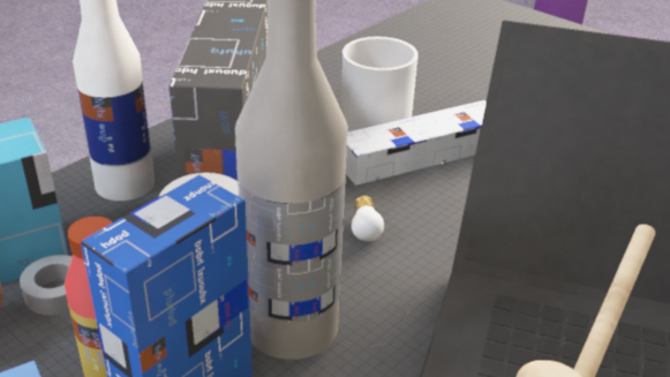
> How much distance lies between the spot at pixel (457, 61) and the laptop @ (558, 254), point to point? Round it. Answer in a sentence.
Measured point to point, the spot at pixel (457, 61) and the laptop @ (558, 254) are 43 cm apart.
> How much distance lies between the box @ (413, 143) and the spot at pixel (53, 353), point to point? Round it. Answer in a sentence.
Measured point to point, the box @ (413, 143) and the spot at pixel (53, 353) are 40 cm apart.
> How much distance lies between the spot at pixel (72, 140) and the bottle @ (292, 174), point to point? Round it. Answer in a sentence.
Measured point to point, the spot at pixel (72, 140) and the bottle @ (292, 174) are 170 cm apart.
> How much distance lies between the spot at pixel (591, 263) and the spot at pixel (611, 357), point to point? Round it. Answer in a sentence.
Measured point to point, the spot at pixel (591, 263) and the spot at pixel (611, 357) are 8 cm apart.
